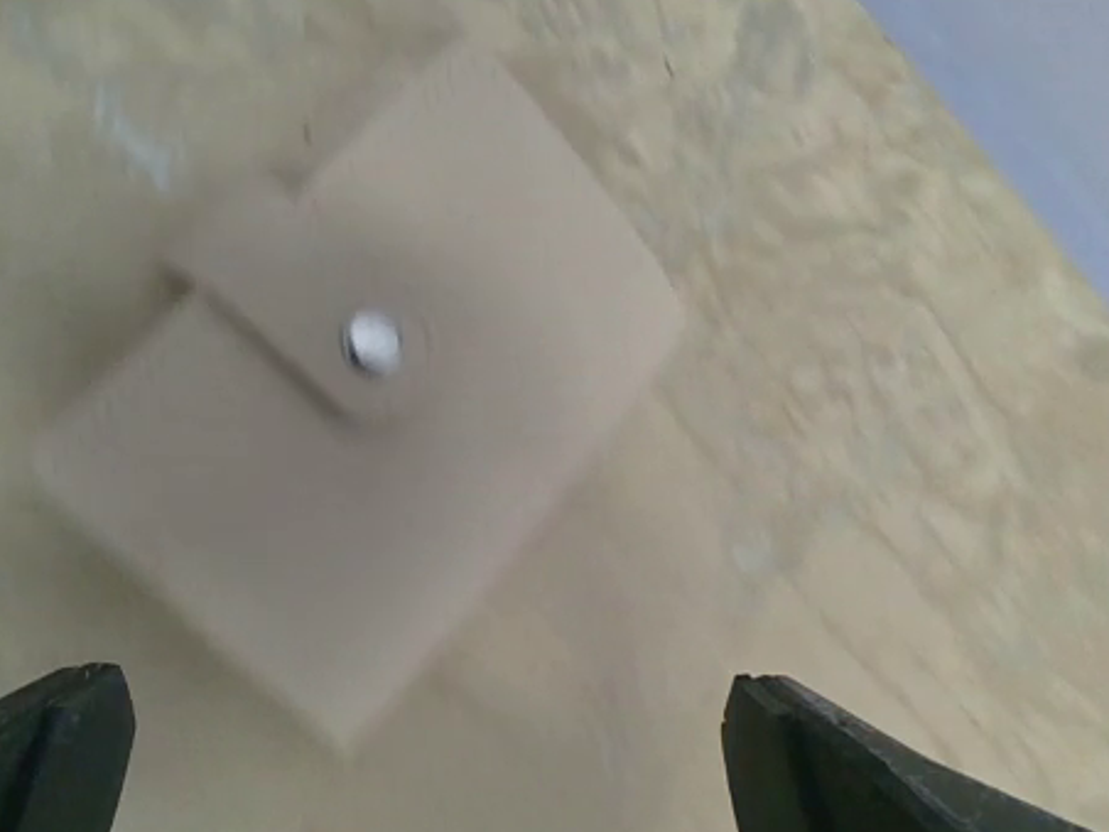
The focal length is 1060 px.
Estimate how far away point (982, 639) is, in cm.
27.1
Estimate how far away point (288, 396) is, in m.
0.199
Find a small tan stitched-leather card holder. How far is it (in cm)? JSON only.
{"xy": [322, 452], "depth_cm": 20.3}
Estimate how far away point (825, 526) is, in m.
0.250
